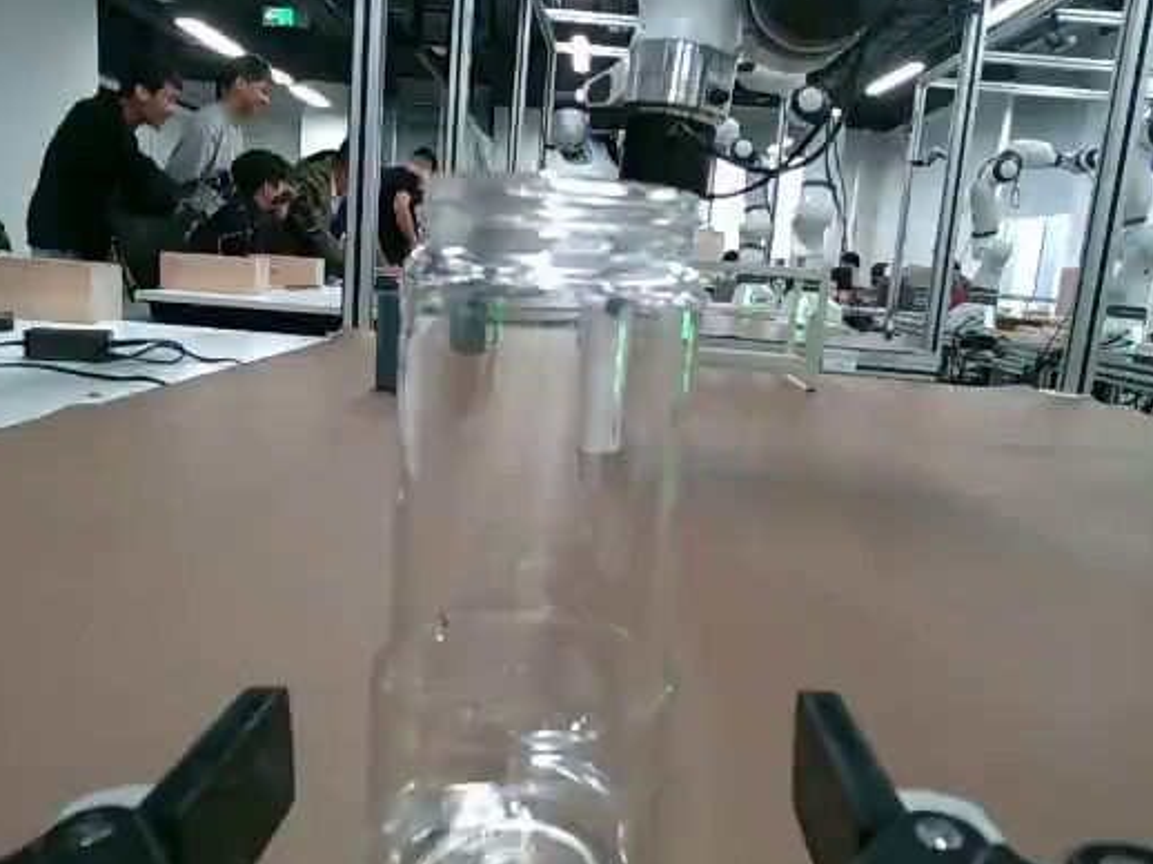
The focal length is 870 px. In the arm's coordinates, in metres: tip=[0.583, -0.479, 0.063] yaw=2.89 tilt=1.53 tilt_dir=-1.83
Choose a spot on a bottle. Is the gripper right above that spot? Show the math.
Bottle: at (519, 704)
Going straight down, the gripper lands: below the image
Gap right in the image ≈ -0.006 m
Gap up in the image ≈ 0.012 m
Image right, in the arm's axes = (cos(yaw), sin(yaw)) = (cos(2.89), sin(2.89)) = (-0.969, 0.249)
Image up, in the arm's axes = (-sin(yaw), cos(yaw)) = (-0.249, -0.969)
Move = gap right · image right + gap up · image up = -0.006 · (-0.969, 0.249) + 0.012 · (-0.249, -0.969) = (0.003, -0.013) m
Target = tip + move = (0.583, -0.479) + (0.003, -0.013) = (0.586, -0.492) m
Length of the move = √(0.003² + (-0.013)²) = 0.013 m
Lined up (within 0.02 m)? 0.013 < 0.02, so yes
